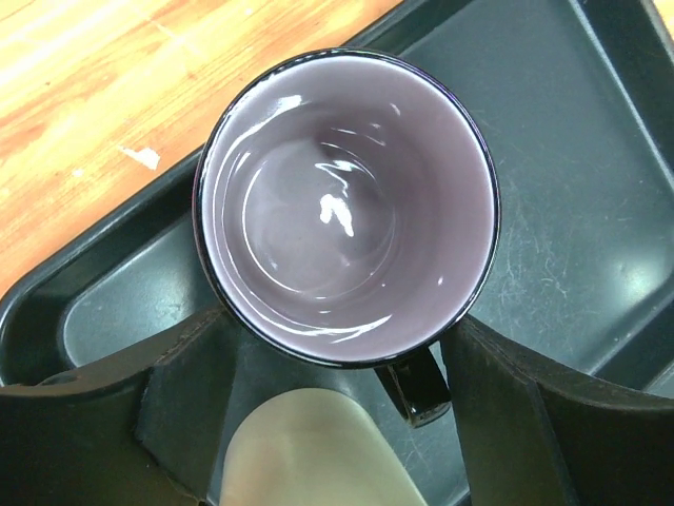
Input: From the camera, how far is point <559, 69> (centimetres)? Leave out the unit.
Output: 22.2
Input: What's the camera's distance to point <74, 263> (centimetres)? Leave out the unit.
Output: 15.7
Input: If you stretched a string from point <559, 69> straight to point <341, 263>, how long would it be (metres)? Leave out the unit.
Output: 0.179
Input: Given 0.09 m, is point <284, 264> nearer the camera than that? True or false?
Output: False
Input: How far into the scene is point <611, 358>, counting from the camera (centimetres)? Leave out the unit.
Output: 24.0
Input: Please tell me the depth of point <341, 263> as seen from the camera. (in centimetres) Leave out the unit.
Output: 13.7
